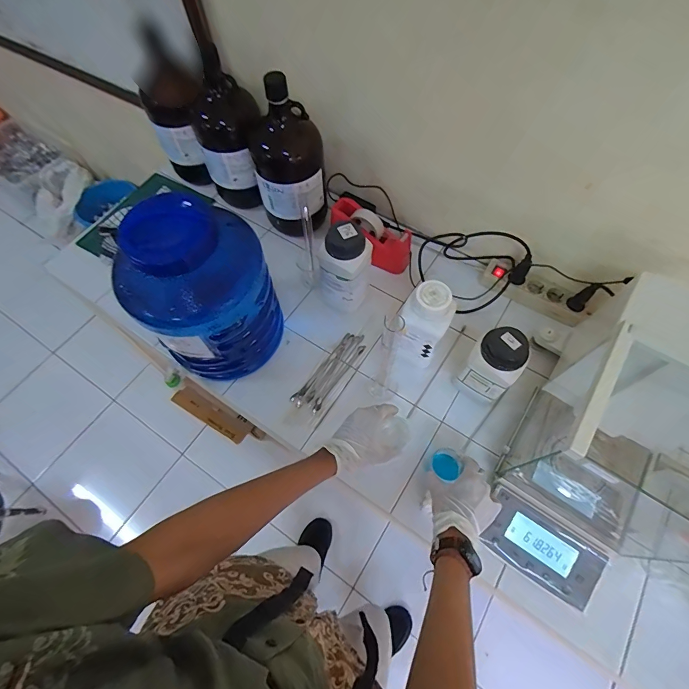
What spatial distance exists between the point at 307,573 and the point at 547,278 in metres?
0.747

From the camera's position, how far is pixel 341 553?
1.319m

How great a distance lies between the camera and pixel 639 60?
0.641 meters

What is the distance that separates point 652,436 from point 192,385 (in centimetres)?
127.3

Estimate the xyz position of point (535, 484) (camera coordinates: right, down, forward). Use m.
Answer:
(0.325, 0.238, 0.635)

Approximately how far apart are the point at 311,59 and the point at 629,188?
0.694 m

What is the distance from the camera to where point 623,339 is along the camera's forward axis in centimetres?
47.5

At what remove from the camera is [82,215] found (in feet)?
5.770

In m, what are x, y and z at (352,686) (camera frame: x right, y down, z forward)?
(0.010, 0.402, 0.439)

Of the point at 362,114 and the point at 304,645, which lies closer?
the point at 304,645

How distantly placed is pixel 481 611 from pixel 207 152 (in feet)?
5.067

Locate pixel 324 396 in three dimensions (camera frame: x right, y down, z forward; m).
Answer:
(-0.042, 0.107, 0.761)

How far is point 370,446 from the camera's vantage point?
0.577 m

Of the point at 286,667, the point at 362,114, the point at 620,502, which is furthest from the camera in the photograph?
the point at 362,114

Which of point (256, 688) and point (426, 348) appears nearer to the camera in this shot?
point (256, 688)

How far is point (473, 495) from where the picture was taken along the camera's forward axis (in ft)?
1.795

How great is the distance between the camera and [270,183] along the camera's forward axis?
0.810 meters

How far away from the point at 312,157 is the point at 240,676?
2.692 ft

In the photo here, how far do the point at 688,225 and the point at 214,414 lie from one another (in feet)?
4.423

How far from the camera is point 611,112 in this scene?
0.687 m

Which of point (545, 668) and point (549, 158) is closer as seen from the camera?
point (549, 158)

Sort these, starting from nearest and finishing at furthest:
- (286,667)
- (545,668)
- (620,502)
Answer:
(286,667), (620,502), (545,668)

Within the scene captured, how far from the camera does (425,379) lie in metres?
0.784
